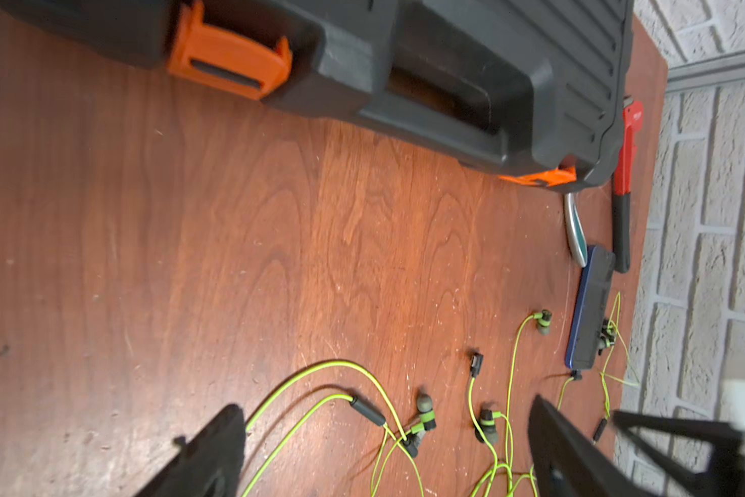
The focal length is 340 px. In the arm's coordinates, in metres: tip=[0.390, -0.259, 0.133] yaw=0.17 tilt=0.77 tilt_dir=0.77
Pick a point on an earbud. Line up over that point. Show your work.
Earbud: pixel (542, 316)
Going straight down, the gripper lands at: (256, 305)
Gap right in the picture ≈ 0.288 m
Gap up in the picture ≈ -0.065 m
Picture right, in the arm's axes = (cos(yaw), sin(yaw)) = (cos(0.17), sin(0.17)) = (0.986, 0.169)
Picture up, in the arm's axes = (-sin(yaw), cos(yaw)) = (-0.169, 0.986)
Move = gap right × picture right + gap up × picture up = 0.288 × (0.986, 0.169) + (-0.065) × (-0.169, 0.986) = (0.295, -0.015) m
New position = tip + move = (0.390, -0.259) + (0.295, -0.015) = (0.685, -0.274) m
Distance to move = √(0.295² + (-0.015)²) = 0.295 m
Already lined up (within 0.02 m)? 0.295 ≥ 0.02, so no
